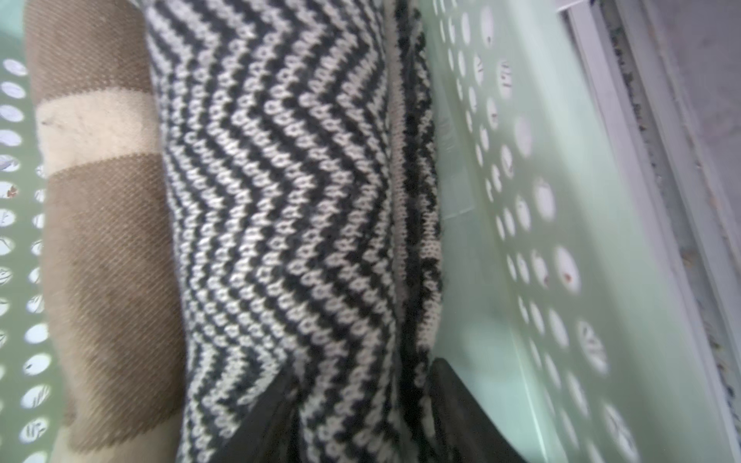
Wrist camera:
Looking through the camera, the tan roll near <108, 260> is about 11.4 cm away.
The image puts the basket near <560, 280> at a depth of 6.2 cm.
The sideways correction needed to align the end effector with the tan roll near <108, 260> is 11.5 cm to the left.
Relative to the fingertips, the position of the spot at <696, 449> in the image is lower.
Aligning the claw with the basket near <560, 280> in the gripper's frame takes 4.6 cm to the right and 4.9 cm up.
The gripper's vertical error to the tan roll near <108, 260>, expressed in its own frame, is 2.5 cm up.
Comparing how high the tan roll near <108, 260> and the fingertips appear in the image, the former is higher.
